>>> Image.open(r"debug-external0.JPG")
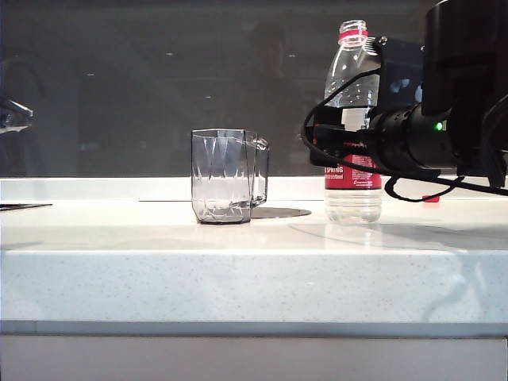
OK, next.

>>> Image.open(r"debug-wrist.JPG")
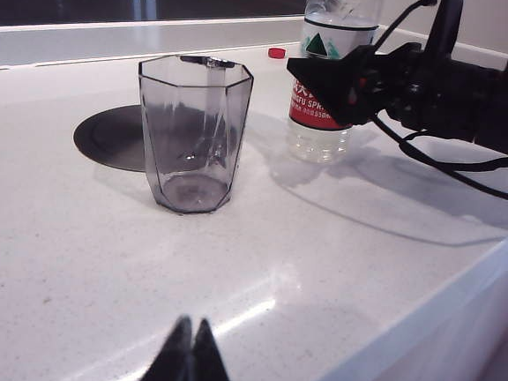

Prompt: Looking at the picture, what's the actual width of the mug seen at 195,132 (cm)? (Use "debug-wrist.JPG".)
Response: 7.0 cm

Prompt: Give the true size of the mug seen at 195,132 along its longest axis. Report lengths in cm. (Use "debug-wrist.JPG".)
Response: 12.4 cm

